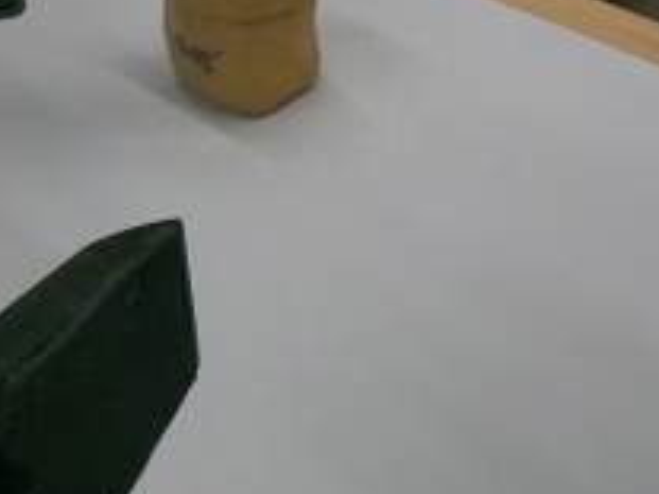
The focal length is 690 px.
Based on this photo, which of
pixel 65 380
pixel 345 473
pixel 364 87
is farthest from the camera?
pixel 364 87

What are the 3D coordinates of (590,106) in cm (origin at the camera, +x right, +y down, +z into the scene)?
(15.3, -8.2, 38.3)

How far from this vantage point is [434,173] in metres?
0.348

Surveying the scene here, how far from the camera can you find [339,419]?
0.258 meters

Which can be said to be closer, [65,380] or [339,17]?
[65,380]

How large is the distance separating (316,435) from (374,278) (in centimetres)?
7.5

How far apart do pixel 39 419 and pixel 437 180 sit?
0.959 feet

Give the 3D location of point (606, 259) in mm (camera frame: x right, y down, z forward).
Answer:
(127, 6, 303)

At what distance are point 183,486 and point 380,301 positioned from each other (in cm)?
10.1

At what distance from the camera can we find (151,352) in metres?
0.084

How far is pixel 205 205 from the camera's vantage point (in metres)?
0.337

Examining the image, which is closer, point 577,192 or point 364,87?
point 577,192

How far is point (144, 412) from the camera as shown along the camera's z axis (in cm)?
8.3

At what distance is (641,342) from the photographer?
27.2 centimetres

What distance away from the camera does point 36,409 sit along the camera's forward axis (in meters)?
0.066

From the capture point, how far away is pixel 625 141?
361 mm

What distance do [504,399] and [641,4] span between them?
1780 mm

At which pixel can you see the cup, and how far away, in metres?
[243, 14], 0.335 metres
